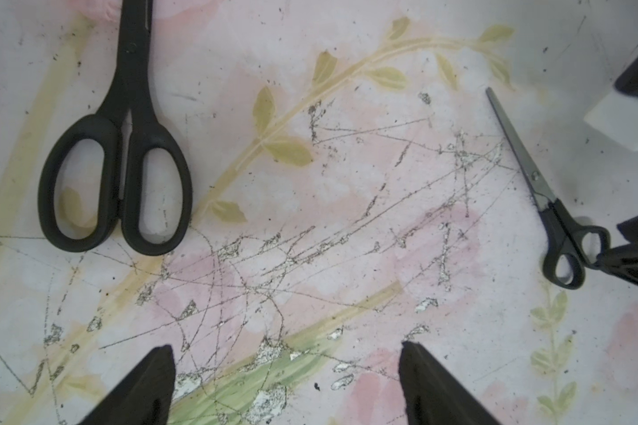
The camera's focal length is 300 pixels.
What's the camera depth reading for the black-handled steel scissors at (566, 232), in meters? 0.22 metres.
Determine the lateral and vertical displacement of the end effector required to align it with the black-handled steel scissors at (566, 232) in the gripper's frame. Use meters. Right: 0.20 metres, down: 0.03 metres.
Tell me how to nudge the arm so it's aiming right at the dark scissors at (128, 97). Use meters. Left: 0.08 metres, up: 0.06 metres.
